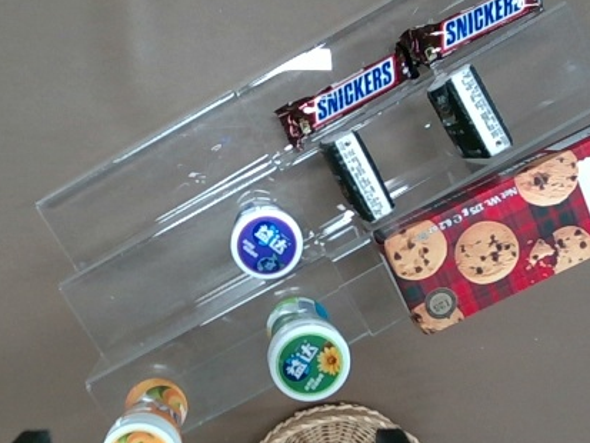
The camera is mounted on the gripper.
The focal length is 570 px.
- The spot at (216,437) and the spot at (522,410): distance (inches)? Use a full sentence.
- The real-world distance between the spot at (216,437) and the spot at (522,410) is approximately 13.2 inches.
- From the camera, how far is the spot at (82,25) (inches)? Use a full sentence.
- Looking through the camera, the spot at (82,25) is about 21.4 inches away.
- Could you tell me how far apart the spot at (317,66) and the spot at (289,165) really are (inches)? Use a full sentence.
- The Euclidean distance from the spot at (317,66) to the spot at (289,165) measures 3.9 inches.
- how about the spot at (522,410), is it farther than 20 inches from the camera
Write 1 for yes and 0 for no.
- 1
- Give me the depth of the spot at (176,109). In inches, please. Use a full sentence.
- In this image, the depth of the spot at (176,109) is roughly 21.9 inches.
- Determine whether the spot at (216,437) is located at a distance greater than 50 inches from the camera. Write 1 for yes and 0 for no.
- 0
